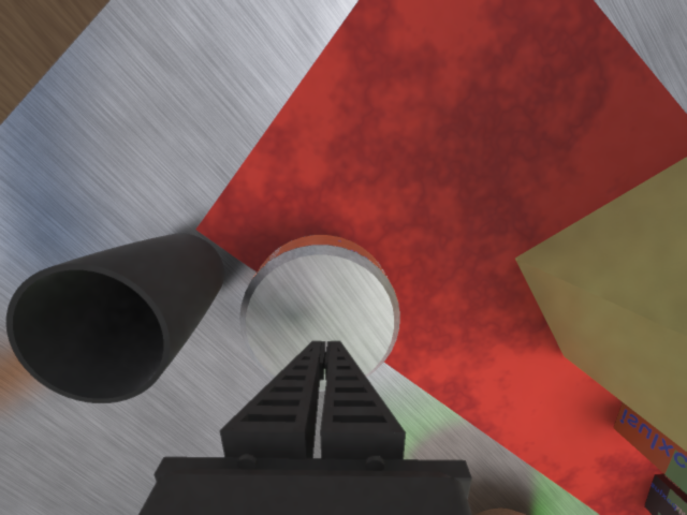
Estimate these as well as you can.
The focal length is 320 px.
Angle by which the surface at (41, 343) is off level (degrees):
89°
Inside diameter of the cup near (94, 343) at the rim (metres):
0.05 meters
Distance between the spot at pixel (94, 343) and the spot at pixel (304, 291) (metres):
0.09 meters
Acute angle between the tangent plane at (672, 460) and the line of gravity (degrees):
0°
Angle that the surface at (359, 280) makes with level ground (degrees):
0°
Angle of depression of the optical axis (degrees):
75°
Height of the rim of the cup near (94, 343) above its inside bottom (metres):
0.08 meters
